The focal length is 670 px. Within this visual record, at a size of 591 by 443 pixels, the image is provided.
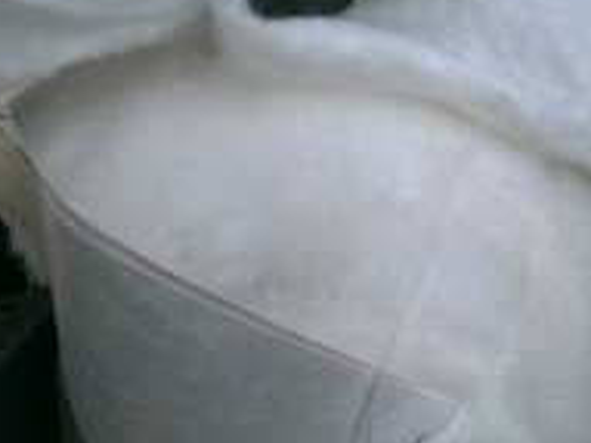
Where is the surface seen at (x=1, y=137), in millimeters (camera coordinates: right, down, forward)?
(-31, -9, 72)

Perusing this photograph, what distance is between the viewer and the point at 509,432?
7.8cm

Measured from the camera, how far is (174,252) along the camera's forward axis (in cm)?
7.3

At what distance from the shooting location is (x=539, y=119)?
7.8cm

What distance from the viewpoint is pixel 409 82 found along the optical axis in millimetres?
77

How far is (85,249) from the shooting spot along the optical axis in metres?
0.071

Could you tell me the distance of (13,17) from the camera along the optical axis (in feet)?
0.220

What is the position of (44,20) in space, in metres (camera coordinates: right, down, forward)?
(-0.025, -0.020, 0.068)

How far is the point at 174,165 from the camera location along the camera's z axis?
0.076m

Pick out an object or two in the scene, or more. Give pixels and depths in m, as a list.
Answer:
- sewn-in label (249,432): 0.071 m

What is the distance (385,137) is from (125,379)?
39 millimetres

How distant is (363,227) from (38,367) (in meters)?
0.042

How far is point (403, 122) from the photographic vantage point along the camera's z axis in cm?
7.7

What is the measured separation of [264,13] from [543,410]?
0.057 metres

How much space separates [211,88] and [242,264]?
0.070 feet
